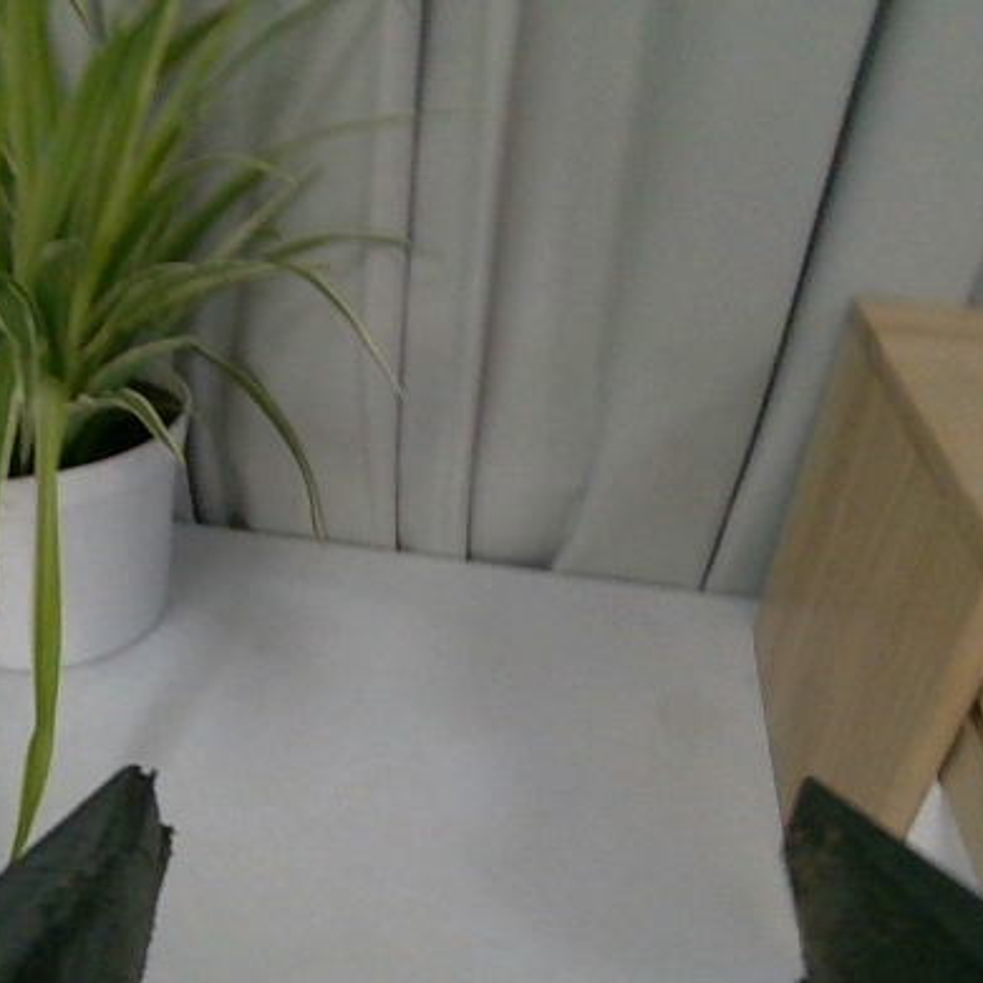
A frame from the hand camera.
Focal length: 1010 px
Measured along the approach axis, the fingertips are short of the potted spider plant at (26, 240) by 40.2 centimeters.
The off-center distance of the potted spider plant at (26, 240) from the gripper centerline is 16.6 centimeters left.
